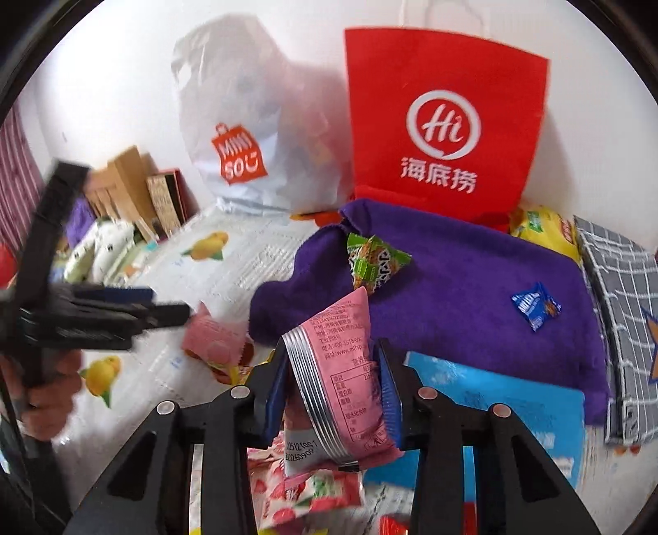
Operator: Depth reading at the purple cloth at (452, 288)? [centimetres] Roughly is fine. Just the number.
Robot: 26
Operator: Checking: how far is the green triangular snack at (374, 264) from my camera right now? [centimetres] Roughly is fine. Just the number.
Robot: 23
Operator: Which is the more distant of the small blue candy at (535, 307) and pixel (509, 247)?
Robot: pixel (509, 247)
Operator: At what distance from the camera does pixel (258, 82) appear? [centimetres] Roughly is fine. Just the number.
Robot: 22
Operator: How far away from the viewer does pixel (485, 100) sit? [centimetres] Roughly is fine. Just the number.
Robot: 18
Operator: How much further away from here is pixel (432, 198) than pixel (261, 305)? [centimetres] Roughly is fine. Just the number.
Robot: 8
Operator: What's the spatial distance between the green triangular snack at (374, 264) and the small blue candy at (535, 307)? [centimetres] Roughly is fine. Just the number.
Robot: 19
